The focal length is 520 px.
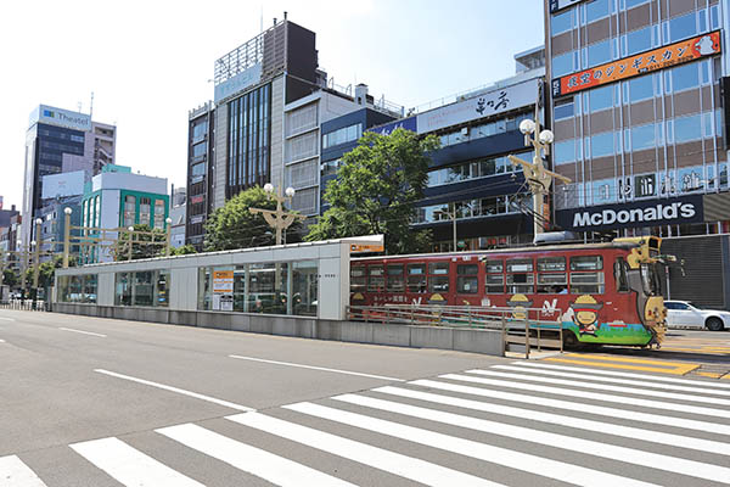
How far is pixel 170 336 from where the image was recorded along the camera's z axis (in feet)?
62.4

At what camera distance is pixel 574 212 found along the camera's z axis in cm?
3500

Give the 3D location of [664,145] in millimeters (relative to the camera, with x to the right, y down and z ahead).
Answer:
(18174, -5935, 31422)

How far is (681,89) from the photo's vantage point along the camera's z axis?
31.0 metres

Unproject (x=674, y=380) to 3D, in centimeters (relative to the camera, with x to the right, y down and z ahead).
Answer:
(607, 268, 1016)

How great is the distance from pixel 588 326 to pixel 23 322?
27101 millimetres

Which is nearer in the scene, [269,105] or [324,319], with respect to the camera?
[324,319]

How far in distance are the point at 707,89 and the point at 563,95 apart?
28.5ft

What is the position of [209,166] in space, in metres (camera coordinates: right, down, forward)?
(-22.53, -11.22, 75.31)

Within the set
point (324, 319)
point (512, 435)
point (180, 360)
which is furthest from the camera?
point (324, 319)

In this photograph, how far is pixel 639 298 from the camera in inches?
591

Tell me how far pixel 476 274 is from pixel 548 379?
28.4 ft

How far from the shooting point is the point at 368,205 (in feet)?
114

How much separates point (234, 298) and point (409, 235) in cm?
1521

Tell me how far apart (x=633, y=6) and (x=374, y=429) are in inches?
1447

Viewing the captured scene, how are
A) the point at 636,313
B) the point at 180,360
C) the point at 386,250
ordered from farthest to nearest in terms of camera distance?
the point at 386,250 > the point at 636,313 > the point at 180,360

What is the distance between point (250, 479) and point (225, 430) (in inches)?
68.2

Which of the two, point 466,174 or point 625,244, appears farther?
point 466,174

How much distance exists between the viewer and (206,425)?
639 cm

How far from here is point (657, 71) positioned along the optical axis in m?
32.0

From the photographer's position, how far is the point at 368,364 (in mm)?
11922

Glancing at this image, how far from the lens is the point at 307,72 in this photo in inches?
2640
